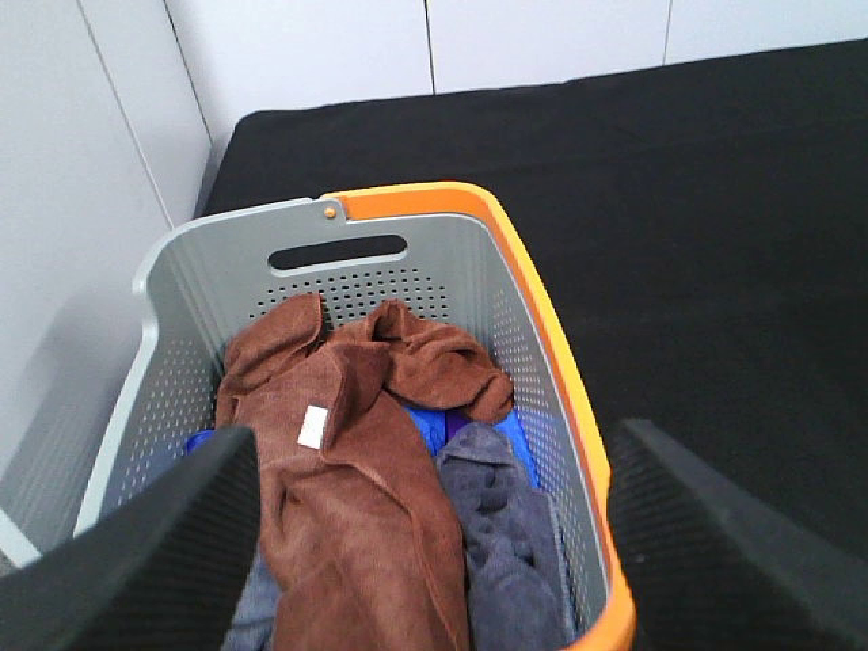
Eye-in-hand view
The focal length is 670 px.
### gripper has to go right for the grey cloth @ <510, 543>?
Yep

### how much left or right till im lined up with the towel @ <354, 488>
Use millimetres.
It's 44 millimetres to the left.

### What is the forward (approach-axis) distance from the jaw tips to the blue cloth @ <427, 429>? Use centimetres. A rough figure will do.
34 centimetres ahead.

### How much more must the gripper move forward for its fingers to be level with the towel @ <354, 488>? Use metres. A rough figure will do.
The towel @ <354, 488>: 0.24 metres.

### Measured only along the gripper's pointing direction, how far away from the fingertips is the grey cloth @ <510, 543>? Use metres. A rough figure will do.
0.21 metres or so.

